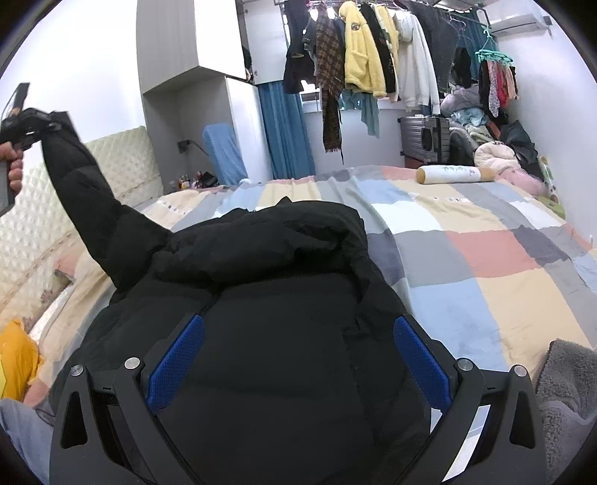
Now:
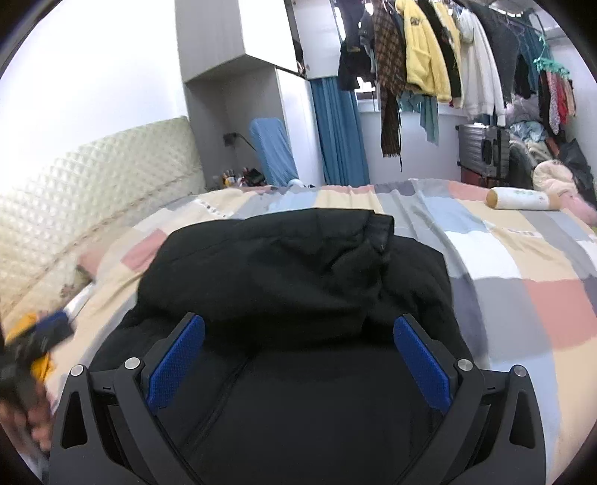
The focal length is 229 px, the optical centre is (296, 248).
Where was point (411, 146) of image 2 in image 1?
[352, 140]
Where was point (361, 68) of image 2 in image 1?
[305, 72]
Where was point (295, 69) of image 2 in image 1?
[243, 76]
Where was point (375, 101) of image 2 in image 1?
[318, 101]
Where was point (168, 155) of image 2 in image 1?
[130, 163]
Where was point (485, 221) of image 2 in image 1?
[411, 192]
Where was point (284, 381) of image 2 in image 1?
[243, 304]
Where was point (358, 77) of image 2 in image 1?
[302, 80]
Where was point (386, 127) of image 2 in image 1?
[327, 125]
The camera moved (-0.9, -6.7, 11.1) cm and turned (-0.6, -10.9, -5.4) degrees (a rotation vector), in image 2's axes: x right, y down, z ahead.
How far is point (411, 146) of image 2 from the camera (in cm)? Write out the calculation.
Same point in image 1: (352, 140)
Lens distortion: too large to triangulate
Depth ~ 176.4 cm
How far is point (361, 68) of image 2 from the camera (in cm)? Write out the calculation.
Same point in image 1: (305, 72)
Lens distortion: too large to triangulate
Depth ~ 119.6 cm
